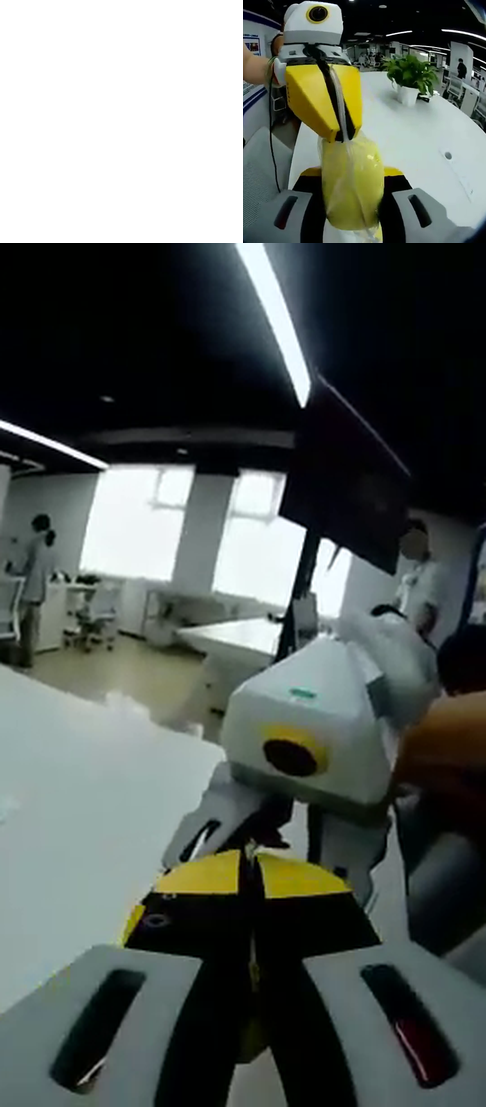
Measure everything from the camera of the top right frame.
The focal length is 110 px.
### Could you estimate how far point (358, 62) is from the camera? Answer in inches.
203.1 in

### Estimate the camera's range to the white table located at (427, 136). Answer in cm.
43.3 cm

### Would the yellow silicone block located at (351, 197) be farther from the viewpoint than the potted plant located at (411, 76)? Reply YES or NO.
NO

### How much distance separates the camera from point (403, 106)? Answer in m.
0.653 m

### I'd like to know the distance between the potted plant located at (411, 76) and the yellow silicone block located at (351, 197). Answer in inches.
23.9 in

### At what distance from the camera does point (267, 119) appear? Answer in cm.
135.8 cm

